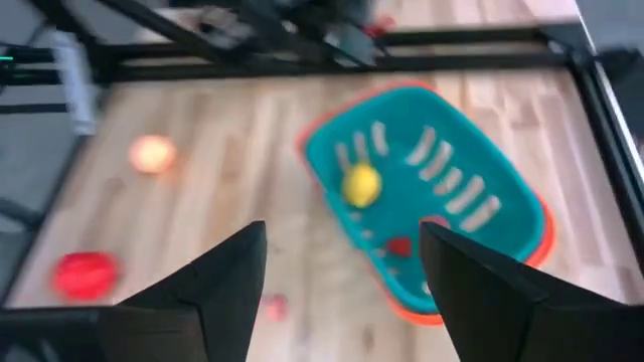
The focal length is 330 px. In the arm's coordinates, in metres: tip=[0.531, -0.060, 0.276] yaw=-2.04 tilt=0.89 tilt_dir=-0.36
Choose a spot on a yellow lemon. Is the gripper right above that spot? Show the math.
Yellow lemon: at (360, 184)
Where the gripper would land: (368, 324)
Error right in the picture: about 0.002 m
Error up in the picture: about 0.144 m
Picture right, in the arm's axes = (cos(yaw), sin(yaw)) = (cos(-2.04), sin(-2.04)) = (-0.452, -0.892)
Picture up, in the arm's axes = (-sin(yaw), cos(yaw)) = (0.892, -0.452)
Move = error right * picture right + error up * picture up = 0.002 * (-0.452, -0.892) + 0.144 * (0.892, -0.452) = (0.128, -0.067) m
Target = tip + move = (0.531, -0.060) + (0.128, -0.067) = (0.659, -0.127) m
Distance to move = sqrt(0.128^2 + (-0.067)^2) = 0.144 m
Lined up (within 0.02 m)? 0.144 >= 0.02, so no
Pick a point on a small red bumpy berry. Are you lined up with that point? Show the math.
Small red bumpy berry: at (86, 270)
Where the gripper would land: (368, 324)
Error right in the picture: about -0.309 m
Error up in the picture: about 0.053 m
Picture right, in the arm's axes = (cos(yaw), sin(yaw)) = (cos(-2.04), sin(-2.04)) = (-0.452, -0.892)
Picture up, in the arm's axes = (-sin(yaw), cos(yaw)) = (0.892, -0.452)
Move = error right * picture right + error up * picture up = -0.309 * (-0.452, -0.892) + 0.053 * (0.892, -0.452) = (0.187, 0.252) m
Target = tip + move = (0.531, -0.060) + (0.187, 0.252) = (0.718, 0.192) m
Distance to move = sqrt(0.187^2 + 0.252^2) = 0.314 m
Lined up (within 0.02 m)? 0.314 >= 0.02, so no
